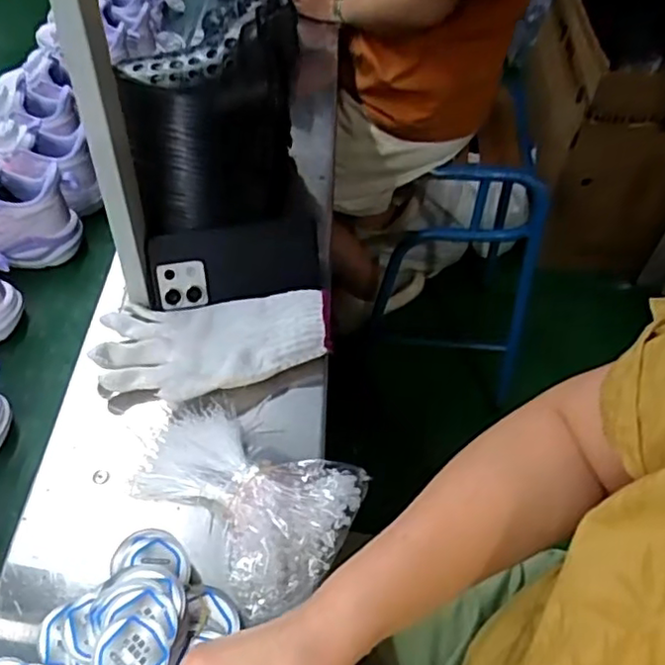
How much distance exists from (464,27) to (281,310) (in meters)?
0.571

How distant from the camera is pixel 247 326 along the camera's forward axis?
58.0 cm

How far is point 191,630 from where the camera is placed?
0.386 meters

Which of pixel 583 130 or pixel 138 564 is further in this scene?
pixel 583 130

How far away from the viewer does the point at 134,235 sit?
554 millimetres

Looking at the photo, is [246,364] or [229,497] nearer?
[229,497]

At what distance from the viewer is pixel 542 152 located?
1613 millimetres

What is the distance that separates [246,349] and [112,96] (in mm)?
228

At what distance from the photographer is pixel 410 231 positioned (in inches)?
60.71

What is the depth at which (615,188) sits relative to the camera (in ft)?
5.177

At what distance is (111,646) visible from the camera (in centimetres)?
35.9

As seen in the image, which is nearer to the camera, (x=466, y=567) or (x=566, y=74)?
(x=466, y=567)

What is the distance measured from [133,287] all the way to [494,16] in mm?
661

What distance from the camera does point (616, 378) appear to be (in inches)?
14.17

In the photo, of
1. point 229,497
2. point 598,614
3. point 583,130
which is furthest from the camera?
point 583,130

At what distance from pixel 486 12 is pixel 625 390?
2.444 feet

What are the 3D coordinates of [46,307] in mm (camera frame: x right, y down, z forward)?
(-316, -26, 646)

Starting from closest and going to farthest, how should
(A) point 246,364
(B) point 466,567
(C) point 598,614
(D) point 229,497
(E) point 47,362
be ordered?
(C) point 598,614
(B) point 466,567
(D) point 229,497
(A) point 246,364
(E) point 47,362

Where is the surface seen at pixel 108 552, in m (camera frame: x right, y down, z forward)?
(-0.172, 0.168, 0.441)

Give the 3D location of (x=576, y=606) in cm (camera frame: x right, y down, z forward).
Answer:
(11.1, 13.2, 31.2)

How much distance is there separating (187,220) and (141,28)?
539 millimetres

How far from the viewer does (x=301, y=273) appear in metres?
0.643

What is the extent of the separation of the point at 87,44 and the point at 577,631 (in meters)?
0.459
